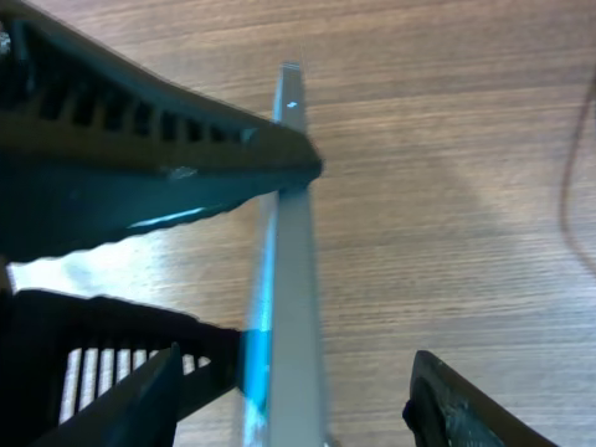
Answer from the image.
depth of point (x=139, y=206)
6.4 centimeters from the camera.
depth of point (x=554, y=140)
27.1 centimeters from the camera.
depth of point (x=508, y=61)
27.9 centimeters from the camera.
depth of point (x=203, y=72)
29.1 centimeters from the camera.
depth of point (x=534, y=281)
26.2 centimeters from the camera.
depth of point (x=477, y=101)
27.7 centimeters from the camera.
